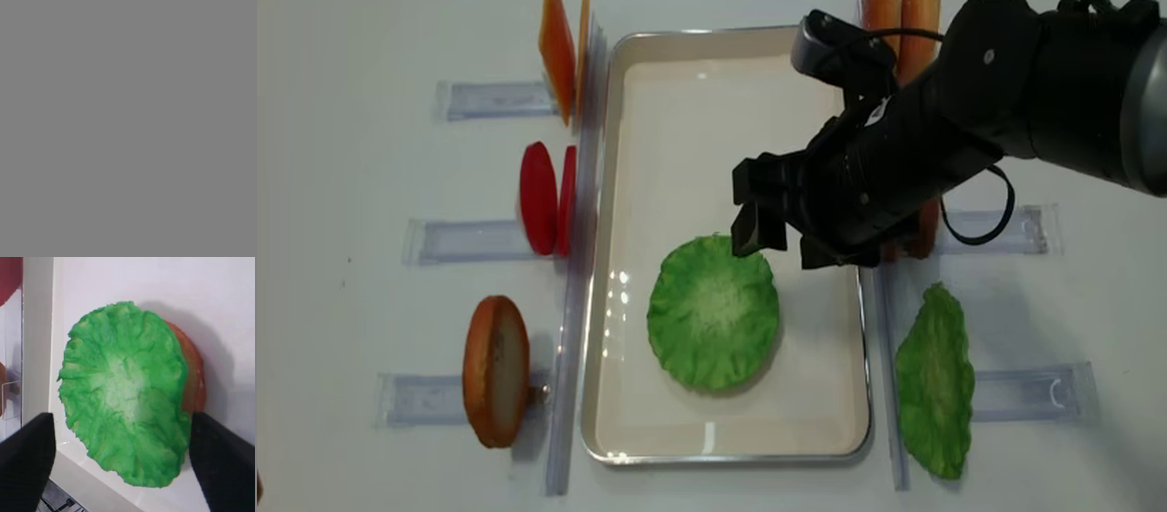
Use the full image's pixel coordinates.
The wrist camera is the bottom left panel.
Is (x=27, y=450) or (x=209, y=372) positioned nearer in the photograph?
(x=27, y=450)

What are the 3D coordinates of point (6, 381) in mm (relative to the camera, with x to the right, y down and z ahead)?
(-133, -4, 284)

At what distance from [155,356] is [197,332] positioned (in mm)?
41

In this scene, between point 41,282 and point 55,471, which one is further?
point 55,471

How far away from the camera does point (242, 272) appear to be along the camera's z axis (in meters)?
0.137

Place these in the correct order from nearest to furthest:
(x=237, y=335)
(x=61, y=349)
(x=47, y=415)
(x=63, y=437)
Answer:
(x=47, y=415) < (x=237, y=335) < (x=61, y=349) < (x=63, y=437)

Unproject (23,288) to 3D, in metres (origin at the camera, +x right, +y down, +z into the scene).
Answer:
(-0.086, -0.079, 0.213)

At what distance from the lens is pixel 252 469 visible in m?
0.074

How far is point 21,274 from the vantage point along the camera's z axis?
231 mm

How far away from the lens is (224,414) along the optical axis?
0.156m

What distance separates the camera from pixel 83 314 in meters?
0.211

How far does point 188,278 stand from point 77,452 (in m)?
0.180

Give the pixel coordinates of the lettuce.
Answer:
(124, 390)

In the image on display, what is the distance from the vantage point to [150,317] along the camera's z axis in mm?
133

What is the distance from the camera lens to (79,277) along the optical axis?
0.207 m

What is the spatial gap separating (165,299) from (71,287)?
0.300 feet

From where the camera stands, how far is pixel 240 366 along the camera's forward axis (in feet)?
0.478
